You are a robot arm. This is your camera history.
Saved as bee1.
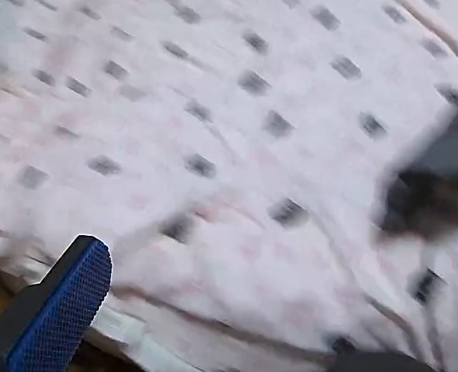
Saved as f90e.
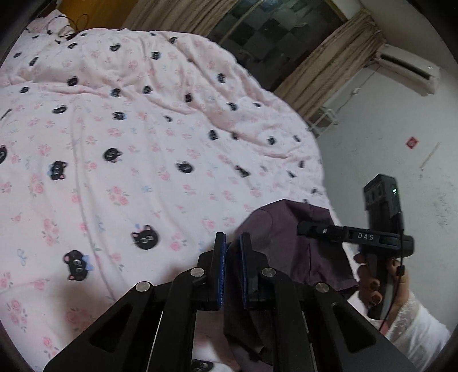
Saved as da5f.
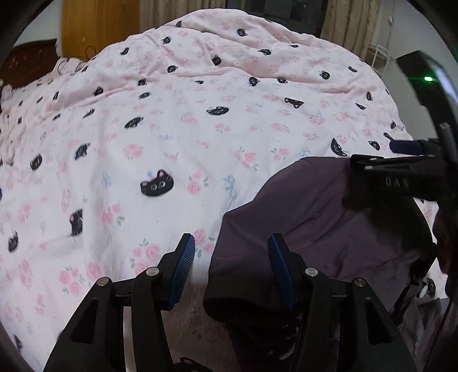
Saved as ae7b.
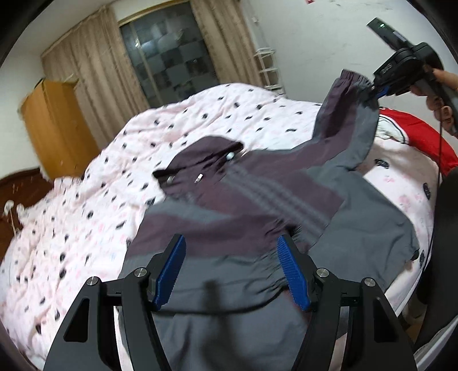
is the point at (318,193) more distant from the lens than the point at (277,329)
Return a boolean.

true

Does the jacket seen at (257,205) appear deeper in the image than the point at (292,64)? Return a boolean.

false

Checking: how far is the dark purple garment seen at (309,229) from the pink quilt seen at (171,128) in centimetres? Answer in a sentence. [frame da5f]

The straight-line distance between the dark purple garment seen at (309,229) and the pink quilt seen at (171,128) is 18.7 centimetres.

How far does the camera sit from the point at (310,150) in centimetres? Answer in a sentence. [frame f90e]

Seen from the camera, the point at (310,150) lies at a depth of 65.7 centimetres.

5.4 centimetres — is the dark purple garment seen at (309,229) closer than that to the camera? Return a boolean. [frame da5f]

false

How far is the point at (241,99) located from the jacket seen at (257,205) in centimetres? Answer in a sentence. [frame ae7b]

The point at (241,99) and the jacket seen at (257,205) are 75.2 centimetres apart.

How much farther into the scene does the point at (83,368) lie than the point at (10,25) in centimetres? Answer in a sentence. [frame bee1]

Depth-wise, the point at (83,368) exceeds the point at (10,25) by 14.5 centimetres.

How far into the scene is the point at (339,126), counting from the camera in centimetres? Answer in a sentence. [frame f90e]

The distance from the camera to the point at (339,126) is 156.6 centimetres.

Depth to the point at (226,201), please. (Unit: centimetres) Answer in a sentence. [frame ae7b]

The point at (226,201) is at a depth of 26.0 centimetres.

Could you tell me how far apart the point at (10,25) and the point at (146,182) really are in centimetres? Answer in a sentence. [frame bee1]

distance from the point at (10,25) to the point at (146,182) is roughly 54.1 centimetres

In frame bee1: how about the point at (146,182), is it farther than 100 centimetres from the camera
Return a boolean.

false

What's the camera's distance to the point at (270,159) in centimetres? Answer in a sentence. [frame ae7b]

From the lens, the point at (270,159) is about 32.7 centimetres away.

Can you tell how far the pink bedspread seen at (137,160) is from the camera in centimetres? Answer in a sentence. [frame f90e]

Relative to the camera, the pink bedspread seen at (137,160) sits at a depth of 23.2 centimetres.

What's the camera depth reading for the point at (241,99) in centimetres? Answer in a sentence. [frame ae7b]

From the lens, the point at (241,99) is about 80.2 centimetres away.

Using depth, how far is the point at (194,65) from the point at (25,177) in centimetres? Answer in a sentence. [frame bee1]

Measured in 3D, the distance from the point at (194,65) to the point at (25,177) is 31.2 centimetres.

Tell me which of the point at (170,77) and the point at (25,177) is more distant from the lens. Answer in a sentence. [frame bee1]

Depth comparison of the point at (170,77) and the point at (25,177): the farther is the point at (170,77).

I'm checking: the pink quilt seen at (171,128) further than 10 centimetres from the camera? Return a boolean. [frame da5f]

true

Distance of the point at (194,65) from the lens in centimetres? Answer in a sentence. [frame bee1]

In camera coordinates, the point at (194,65) has a depth of 65.6 centimetres.

